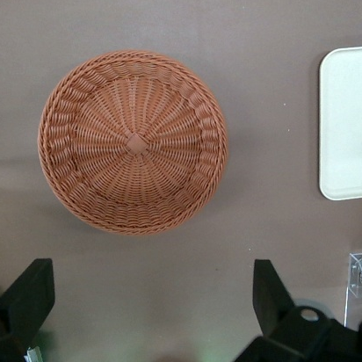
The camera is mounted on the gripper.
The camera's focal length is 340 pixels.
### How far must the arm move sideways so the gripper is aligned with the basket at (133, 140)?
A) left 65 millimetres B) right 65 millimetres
A

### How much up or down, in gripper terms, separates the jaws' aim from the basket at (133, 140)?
Up 10 millimetres

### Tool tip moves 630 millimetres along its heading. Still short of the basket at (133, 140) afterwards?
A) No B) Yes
A

